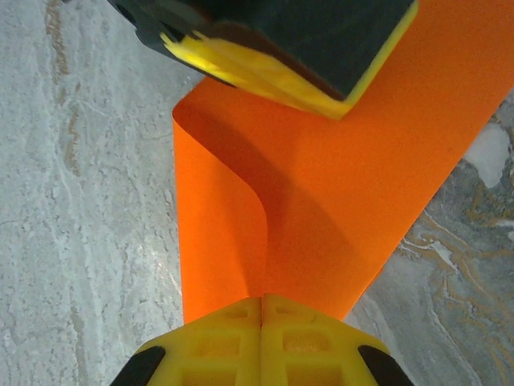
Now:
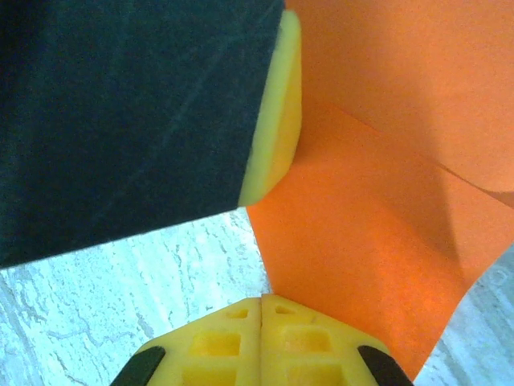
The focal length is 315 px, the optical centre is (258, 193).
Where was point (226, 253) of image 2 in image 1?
[167, 252]
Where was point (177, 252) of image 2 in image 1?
[125, 250]
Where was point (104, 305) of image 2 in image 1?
[39, 299]
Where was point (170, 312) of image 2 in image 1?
[105, 305]
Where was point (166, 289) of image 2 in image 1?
[107, 283]
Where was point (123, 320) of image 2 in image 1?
[55, 314]
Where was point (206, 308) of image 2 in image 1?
[140, 301]
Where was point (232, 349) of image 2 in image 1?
moved
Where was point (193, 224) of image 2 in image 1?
[144, 226]
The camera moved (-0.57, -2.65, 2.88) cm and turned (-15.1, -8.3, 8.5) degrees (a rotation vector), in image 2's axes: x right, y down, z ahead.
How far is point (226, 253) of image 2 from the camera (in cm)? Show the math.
Same point in image 1: (167, 252)
Lens distortion: small
With the camera's turn undone = (167, 252) rotated by (15.1, 8.3, -8.5) degrees = (219, 177)
Parallax in y = 177 - 253 = -76 px
Pixels from centre = 177 - 193 = -16 px
Depth = (focal length * move down - pixels from centre * move ahead) / parallax = (315 * (-2.65) - (-16) * 2.88) / (-76) = (-834.75 - (-46.08)) / (-76) = -788.67 / (-76) = 10.4 cm
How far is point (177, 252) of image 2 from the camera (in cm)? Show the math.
Same point in image 1: (125, 250)
Lens distortion: small
With the camera's turn undone = (125, 250) rotated by (15.1, 8.3, -8.5) degrees = (181, 180)
Parallax in y = 180 - 252 = -72 px
Pixels from centre = 180 - 193 = -13 px
Depth = (focal length * move down - pixels from centre * move ahead) / parallax = (315 * (-2.65) - (-13) * 2.88) / (-72) = (-834.75 - (-37.44)) / (-72) = -797.31 / (-72) = 11.1 cm
